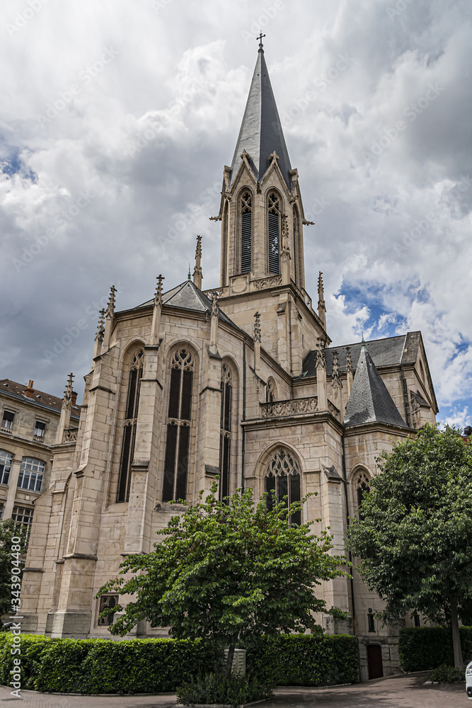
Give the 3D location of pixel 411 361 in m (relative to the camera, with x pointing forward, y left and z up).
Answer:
(33.25, -10.68, -0.45)

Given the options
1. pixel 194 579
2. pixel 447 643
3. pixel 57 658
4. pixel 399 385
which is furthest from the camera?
pixel 399 385

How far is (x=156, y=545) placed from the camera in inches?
590

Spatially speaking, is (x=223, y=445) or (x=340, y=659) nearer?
(x=340, y=659)

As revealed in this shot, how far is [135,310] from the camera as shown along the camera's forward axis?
24.8m

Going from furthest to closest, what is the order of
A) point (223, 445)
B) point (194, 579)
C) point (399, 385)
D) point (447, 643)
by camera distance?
1. point (399, 385)
2. point (223, 445)
3. point (447, 643)
4. point (194, 579)

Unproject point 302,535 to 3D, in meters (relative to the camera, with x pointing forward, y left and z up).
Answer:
(14.79, -1.80, -4.92)

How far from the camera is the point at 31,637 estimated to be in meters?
17.1

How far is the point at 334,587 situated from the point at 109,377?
12.4 m

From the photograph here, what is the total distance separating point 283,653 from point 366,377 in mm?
13646

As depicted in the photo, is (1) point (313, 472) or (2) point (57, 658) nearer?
(2) point (57, 658)

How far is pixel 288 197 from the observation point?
135 ft

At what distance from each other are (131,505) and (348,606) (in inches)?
364

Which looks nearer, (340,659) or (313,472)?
(340,659)

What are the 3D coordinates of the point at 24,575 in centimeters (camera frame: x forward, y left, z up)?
(2430, 941, -987)

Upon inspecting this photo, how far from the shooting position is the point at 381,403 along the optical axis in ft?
85.1

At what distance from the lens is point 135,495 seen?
2009cm

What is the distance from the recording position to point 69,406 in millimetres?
29781

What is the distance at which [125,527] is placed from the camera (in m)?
20.5

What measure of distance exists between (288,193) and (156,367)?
934 inches

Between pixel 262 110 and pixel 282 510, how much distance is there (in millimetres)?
39026

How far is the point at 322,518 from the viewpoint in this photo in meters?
21.7

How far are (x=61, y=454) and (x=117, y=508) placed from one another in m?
8.03
